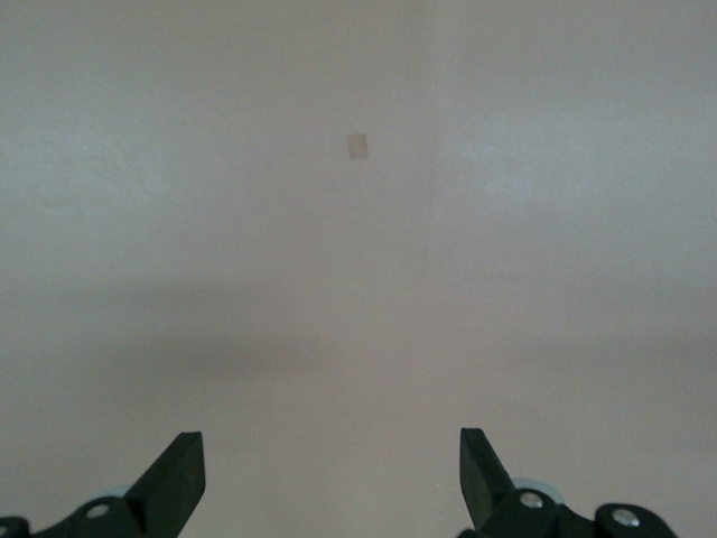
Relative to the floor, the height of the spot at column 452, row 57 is 0 centimetres.
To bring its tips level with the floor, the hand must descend 41 centimetres.
